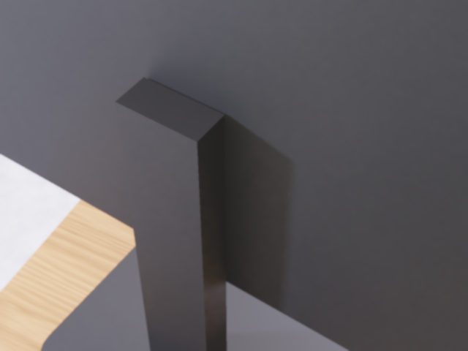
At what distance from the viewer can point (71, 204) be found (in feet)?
6.235

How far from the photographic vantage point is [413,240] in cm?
41.3

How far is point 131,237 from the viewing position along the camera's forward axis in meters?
0.737

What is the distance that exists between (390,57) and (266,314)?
14.29 inches

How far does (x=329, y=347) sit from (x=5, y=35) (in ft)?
1.119

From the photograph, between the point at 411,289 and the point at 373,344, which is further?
the point at 373,344

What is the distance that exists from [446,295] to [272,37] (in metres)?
0.163

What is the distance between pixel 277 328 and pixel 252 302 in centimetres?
3.2

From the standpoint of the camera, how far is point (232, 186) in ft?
1.563

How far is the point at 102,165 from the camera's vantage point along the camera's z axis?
1.807 feet

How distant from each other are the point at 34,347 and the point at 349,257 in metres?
0.318

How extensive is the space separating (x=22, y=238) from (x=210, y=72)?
149.5 centimetres

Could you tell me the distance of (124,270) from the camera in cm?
69.9

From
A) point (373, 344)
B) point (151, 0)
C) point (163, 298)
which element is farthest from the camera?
point (163, 298)

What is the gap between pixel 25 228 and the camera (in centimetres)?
185.1

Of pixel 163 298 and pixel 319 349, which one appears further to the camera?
pixel 319 349

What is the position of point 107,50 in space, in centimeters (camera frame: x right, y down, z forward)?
(-7.2, -7.1, 46.4)

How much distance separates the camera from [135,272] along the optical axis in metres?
0.698

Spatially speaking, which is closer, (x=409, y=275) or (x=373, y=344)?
(x=409, y=275)

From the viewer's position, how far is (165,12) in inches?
16.33

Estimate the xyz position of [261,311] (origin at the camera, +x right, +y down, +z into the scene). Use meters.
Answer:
(0.023, 0.111, 0.671)

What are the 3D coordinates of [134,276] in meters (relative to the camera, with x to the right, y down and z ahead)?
(-0.084, 0.086, 0.695)

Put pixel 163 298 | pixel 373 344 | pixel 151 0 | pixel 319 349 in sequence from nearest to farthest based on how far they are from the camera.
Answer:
pixel 151 0
pixel 373 344
pixel 163 298
pixel 319 349
